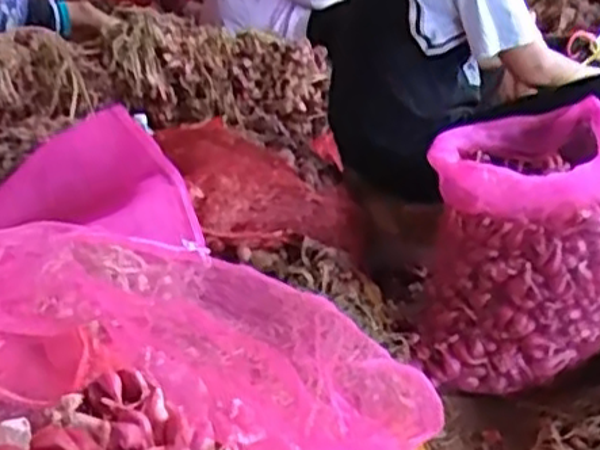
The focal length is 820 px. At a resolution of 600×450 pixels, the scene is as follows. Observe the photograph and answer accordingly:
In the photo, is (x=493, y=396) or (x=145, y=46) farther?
(x=145, y=46)

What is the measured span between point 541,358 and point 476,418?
5.53 inches

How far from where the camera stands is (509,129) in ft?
4.546

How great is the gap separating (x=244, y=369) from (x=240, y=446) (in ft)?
2.038

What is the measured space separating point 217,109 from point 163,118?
13.9 centimetres

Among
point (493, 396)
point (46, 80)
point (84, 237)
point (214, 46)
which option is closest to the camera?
point (84, 237)

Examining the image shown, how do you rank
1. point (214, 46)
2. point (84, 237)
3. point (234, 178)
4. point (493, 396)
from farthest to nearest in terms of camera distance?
point (214, 46) > point (234, 178) > point (493, 396) > point (84, 237)

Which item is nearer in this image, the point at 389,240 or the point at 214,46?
the point at 389,240

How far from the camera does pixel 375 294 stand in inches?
54.50

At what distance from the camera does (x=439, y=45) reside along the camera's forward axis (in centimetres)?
150.3

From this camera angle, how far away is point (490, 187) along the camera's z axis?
1.233 metres

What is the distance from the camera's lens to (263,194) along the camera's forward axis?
1479 millimetres

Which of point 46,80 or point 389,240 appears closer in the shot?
point 389,240

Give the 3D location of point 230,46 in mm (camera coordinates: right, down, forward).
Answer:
(-177, -458, 2110)

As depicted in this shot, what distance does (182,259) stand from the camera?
4.084 feet

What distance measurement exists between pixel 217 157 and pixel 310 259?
308 mm

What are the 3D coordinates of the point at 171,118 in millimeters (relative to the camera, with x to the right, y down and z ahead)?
(-323, -267, 2067)

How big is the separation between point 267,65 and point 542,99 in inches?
35.87

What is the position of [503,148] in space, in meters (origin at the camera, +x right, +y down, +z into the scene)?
(0.348, -0.131, 1.389)

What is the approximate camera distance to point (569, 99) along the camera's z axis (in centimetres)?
138.9

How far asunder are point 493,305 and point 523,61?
521 millimetres

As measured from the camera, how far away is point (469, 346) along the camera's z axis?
4.226ft

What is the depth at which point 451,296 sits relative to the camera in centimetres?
131.5
